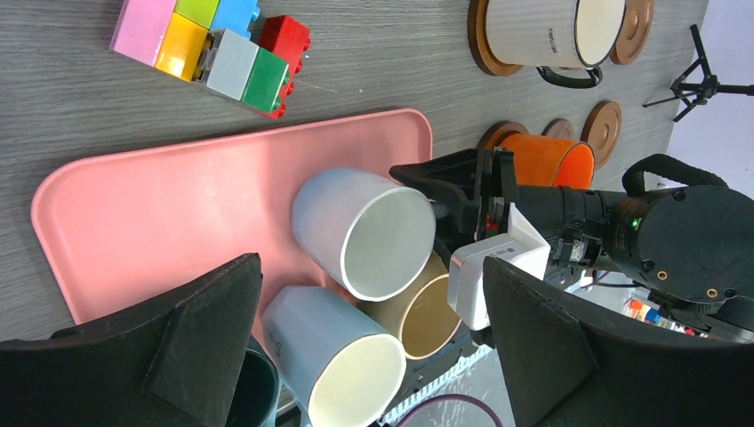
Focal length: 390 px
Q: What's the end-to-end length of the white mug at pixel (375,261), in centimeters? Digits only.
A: 11.4
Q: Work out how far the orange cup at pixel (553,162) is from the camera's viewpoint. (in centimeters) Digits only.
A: 38.7
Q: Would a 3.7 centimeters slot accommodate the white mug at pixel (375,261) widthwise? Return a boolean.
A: false
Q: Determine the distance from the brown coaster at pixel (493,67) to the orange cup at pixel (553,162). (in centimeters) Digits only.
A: 11.7
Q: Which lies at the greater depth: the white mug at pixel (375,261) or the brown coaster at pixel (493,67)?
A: brown coaster
